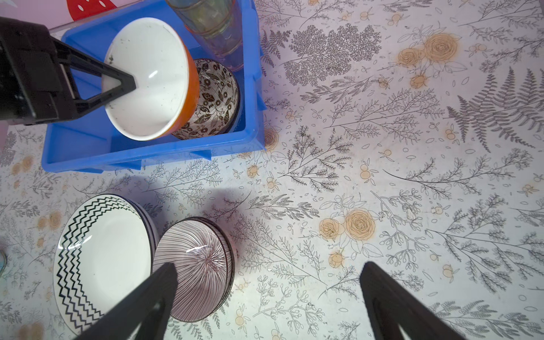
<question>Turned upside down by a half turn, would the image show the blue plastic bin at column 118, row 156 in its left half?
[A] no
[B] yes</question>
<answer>[A] no</answer>
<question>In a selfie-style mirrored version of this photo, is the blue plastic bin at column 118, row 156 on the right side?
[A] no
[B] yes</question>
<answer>[B] yes</answer>
